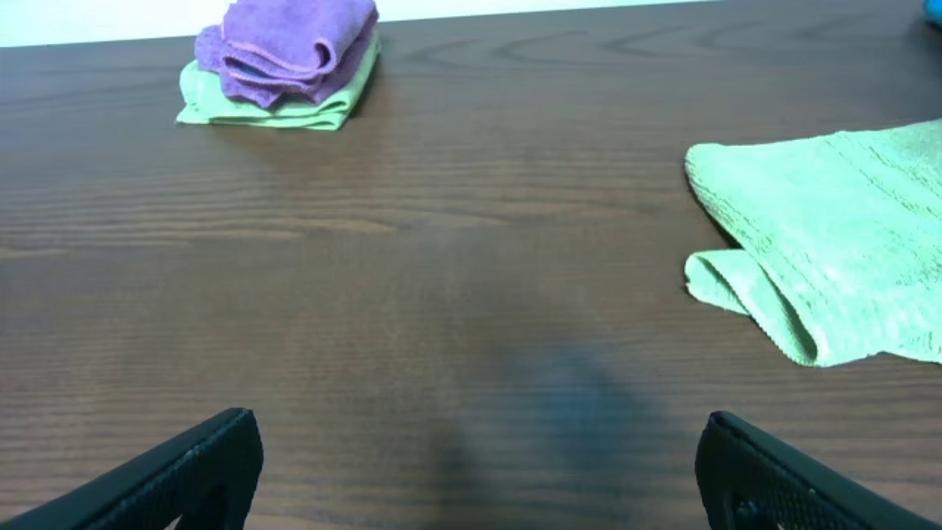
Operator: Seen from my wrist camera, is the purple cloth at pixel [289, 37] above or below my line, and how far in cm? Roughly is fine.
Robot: 7cm up relative to the gripper axis.
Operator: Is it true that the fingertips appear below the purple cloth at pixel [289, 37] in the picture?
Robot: Yes.
